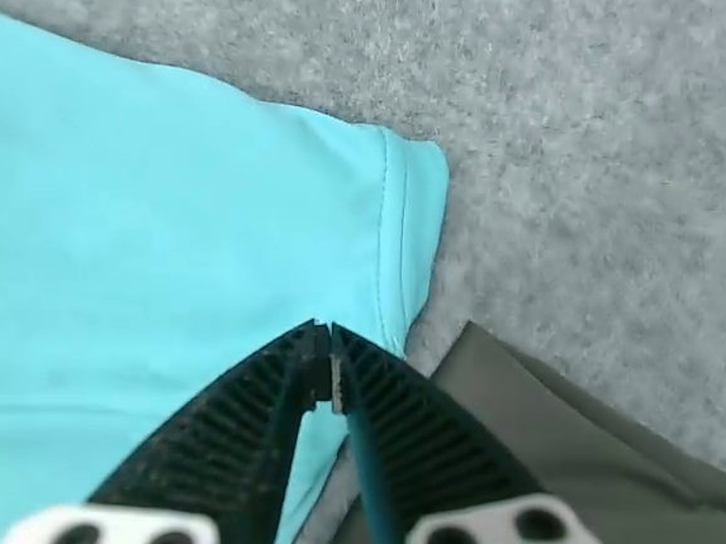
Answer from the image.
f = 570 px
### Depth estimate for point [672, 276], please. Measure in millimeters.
229 mm.

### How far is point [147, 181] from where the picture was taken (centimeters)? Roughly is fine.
19 cm.

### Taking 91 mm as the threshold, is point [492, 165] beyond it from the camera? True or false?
True.

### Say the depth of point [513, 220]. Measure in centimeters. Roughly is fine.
21 cm.

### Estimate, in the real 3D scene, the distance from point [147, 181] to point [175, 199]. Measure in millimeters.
10 mm.

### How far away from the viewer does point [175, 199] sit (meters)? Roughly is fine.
0.19 m.

